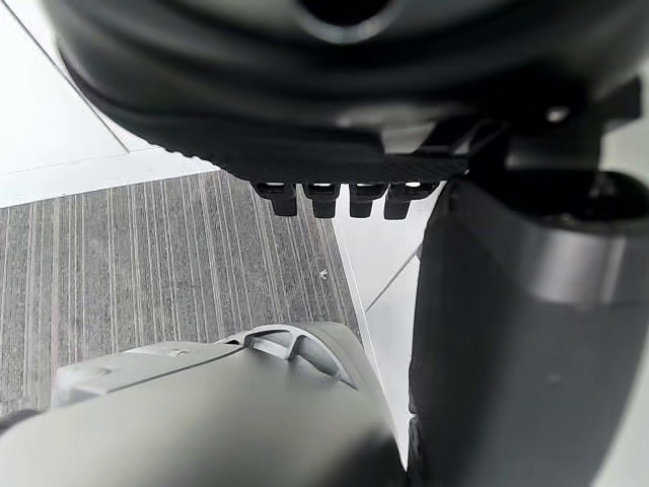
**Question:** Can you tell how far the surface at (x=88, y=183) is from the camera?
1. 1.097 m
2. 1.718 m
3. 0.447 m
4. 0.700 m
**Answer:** 4. 0.700 m

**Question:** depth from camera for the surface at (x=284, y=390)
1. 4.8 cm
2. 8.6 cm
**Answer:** 2. 8.6 cm

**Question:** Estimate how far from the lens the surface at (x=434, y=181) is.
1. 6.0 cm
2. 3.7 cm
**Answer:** 1. 6.0 cm

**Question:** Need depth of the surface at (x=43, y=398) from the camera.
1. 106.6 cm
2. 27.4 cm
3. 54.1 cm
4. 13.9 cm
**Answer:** 3. 54.1 cm

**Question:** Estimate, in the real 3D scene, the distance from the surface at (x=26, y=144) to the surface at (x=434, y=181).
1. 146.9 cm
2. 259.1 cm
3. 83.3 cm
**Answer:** 3. 83.3 cm

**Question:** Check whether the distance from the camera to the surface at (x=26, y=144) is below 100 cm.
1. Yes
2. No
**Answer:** 1. Yes

